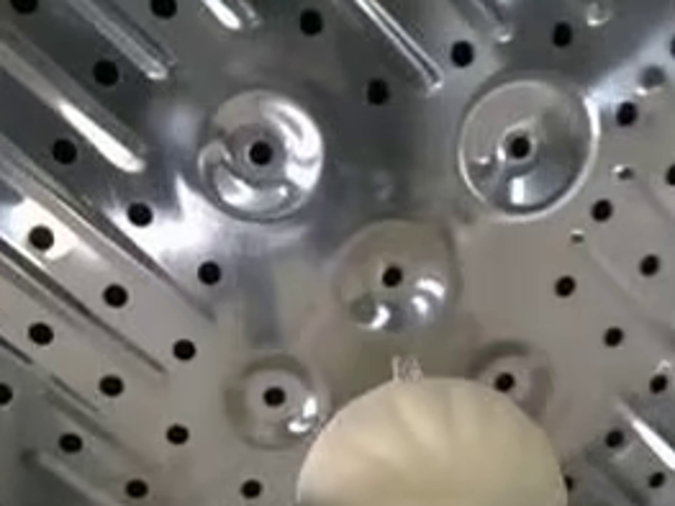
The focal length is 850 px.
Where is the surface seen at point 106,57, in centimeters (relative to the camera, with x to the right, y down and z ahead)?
(-5.8, -4.9, 22.5)

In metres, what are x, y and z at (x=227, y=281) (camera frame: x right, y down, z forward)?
(-0.031, 0.008, 0.245)

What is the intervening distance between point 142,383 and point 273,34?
105mm

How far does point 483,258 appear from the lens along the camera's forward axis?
248 millimetres

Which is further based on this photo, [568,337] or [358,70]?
[568,337]

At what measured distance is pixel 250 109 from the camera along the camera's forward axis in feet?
0.761

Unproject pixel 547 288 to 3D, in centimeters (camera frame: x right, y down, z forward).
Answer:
(6.3, 1.1, 25.2)

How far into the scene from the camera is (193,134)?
0.762ft

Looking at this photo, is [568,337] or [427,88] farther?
[568,337]

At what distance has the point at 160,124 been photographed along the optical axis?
231mm

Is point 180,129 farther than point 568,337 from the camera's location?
No

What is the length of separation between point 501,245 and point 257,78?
0.272ft

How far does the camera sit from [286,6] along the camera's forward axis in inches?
8.86

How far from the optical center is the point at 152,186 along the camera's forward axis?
0.773ft

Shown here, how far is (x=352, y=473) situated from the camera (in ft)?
0.709

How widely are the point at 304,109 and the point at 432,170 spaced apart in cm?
3.9

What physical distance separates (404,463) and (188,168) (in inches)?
3.83

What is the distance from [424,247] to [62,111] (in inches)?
4.06

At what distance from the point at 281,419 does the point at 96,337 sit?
0.059 meters

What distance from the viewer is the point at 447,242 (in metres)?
0.246

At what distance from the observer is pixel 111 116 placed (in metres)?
0.229
